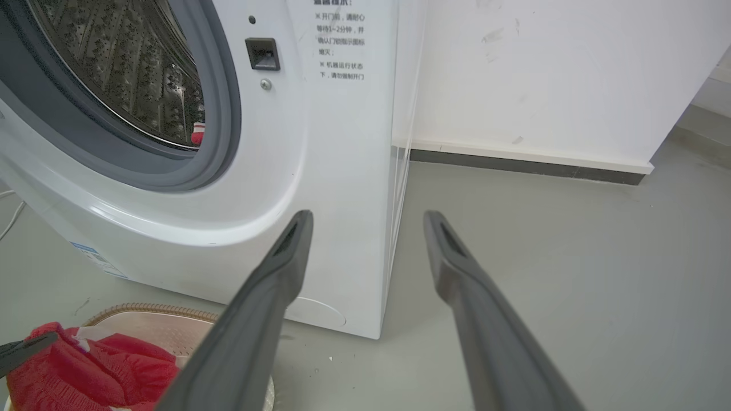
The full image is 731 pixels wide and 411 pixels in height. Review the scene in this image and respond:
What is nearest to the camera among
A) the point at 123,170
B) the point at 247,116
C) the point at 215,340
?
the point at 215,340

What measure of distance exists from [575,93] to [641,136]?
222 mm

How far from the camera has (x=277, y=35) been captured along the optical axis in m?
0.193

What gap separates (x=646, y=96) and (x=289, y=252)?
3.018 ft

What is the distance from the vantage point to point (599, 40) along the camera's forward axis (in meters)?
0.587

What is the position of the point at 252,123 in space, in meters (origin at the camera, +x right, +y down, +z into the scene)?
(-0.098, -0.070, 0.251)

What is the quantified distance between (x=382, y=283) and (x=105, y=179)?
39.5 centimetres

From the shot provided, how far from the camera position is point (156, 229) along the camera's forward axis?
1.322 feet

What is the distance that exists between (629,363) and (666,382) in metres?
0.058

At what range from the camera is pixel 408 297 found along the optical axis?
22.50 inches

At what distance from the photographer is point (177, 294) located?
58.3 cm

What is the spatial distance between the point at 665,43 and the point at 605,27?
0.444 feet

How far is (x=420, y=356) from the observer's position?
0.490 meters

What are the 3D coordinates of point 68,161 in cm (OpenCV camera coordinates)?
(-39.3, -5.4, 36.1)

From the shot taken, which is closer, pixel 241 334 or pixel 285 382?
pixel 241 334

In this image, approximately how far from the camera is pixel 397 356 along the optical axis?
1.612ft

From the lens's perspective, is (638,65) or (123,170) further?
(638,65)

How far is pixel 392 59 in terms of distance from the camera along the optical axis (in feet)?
0.564

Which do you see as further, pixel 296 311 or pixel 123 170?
pixel 296 311

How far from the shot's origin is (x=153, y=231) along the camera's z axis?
40.3 centimetres

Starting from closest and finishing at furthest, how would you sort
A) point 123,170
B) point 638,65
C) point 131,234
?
1. point 123,170
2. point 131,234
3. point 638,65

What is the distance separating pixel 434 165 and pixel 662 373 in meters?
0.674

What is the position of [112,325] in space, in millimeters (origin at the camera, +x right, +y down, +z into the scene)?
(-374, 185, 407)
